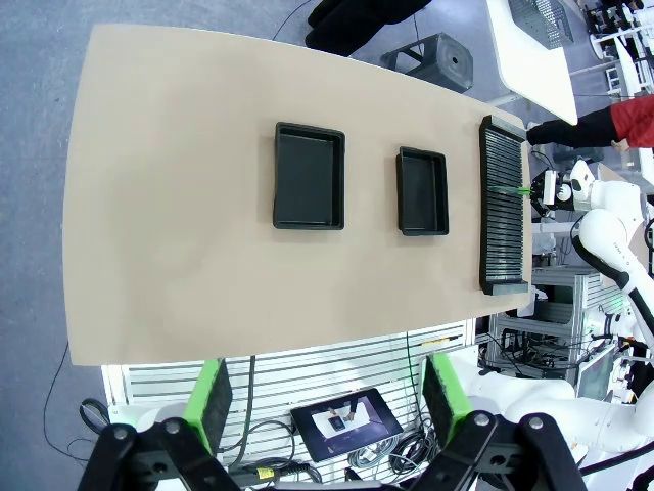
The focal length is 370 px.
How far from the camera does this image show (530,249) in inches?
40.64

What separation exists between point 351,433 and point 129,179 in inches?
27.93

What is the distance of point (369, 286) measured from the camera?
0.75 m

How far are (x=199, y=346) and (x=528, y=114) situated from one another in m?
3.00

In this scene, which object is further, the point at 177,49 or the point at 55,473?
the point at 55,473

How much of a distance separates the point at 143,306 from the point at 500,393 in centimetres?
84.4

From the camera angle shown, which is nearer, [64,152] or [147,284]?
[147,284]

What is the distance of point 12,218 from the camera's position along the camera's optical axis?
1.03m

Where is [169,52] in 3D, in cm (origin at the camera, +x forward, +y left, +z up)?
(54.7, 28.2, 35.2)

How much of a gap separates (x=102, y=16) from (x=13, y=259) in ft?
3.50

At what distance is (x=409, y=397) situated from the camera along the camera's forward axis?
0.98m

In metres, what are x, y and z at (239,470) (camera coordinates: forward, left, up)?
(0.741, 0.206, -0.514)

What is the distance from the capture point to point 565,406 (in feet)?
2.10

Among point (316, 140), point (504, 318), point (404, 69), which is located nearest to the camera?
point (316, 140)

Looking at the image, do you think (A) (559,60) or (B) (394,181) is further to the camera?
(A) (559,60)

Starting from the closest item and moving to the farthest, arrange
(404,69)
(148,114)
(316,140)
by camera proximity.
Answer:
1. (148,114)
2. (316,140)
3. (404,69)

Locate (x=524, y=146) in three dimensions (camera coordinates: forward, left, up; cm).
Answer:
(101.9, -62.3, 32.8)

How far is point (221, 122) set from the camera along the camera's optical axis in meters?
0.60

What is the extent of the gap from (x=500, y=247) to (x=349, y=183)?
481 millimetres

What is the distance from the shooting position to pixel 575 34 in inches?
141.28

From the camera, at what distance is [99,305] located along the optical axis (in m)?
0.51

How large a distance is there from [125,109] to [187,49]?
15.9cm

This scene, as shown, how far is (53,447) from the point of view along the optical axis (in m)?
1.08
